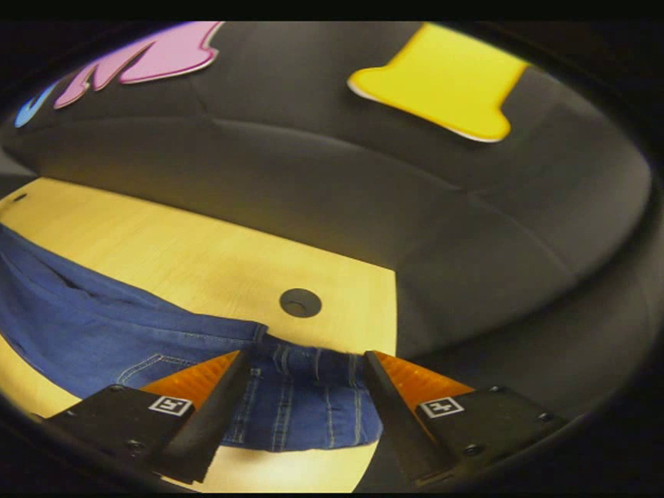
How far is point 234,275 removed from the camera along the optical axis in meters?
0.32

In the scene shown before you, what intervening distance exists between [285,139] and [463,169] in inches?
7.72

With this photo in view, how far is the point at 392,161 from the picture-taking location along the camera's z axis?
0.24 m

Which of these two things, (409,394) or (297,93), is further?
(297,93)

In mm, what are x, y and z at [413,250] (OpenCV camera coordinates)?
(121, 1, 350)

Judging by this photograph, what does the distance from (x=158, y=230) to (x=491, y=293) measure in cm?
54.8

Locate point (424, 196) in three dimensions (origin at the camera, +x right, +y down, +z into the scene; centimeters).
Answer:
(11.1, -7.1, 27.3)

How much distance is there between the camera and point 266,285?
321 millimetres

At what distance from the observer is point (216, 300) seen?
0.28 meters

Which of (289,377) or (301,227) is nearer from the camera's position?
(289,377)

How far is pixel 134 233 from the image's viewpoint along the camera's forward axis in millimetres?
301

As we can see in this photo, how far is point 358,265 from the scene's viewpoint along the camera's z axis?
395 millimetres

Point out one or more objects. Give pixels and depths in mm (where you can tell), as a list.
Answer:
- jeans (68, 327)
- waistband (299, 404): 186 mm

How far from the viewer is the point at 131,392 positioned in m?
0.06

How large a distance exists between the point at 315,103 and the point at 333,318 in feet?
0.94

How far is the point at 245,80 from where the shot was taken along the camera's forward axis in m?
0.18

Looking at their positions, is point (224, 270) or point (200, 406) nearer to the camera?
point (200, 406)

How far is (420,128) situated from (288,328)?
0.963ft
